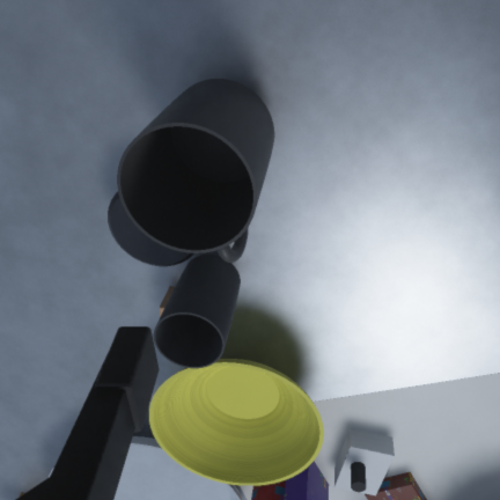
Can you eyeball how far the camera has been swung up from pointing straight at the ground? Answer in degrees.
32
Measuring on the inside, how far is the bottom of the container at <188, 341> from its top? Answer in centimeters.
9.1
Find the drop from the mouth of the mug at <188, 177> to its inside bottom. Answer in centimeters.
11.7
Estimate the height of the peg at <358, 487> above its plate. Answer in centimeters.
2.7
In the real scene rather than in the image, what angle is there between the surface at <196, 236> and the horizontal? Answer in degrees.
90
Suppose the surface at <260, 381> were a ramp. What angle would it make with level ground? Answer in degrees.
1
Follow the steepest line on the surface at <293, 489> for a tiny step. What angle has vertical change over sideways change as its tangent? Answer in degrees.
90
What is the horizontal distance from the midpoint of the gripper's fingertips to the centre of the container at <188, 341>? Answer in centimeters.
22.2
